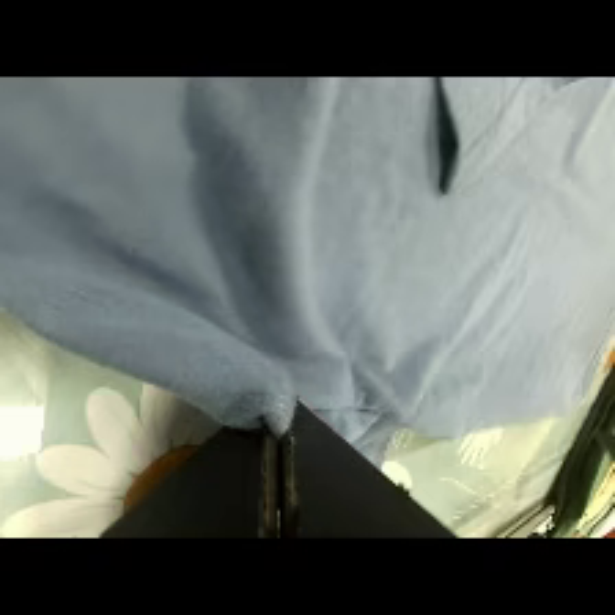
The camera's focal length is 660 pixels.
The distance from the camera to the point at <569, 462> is 76.8 centimeters.
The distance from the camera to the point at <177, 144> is 17.4 centimeters.
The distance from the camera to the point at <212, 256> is 20.0 centimeters.
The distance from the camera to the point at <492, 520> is 60.2 centimeters.
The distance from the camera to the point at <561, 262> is 43.9 centimeters.
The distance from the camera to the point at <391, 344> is 30.5 centimeters.
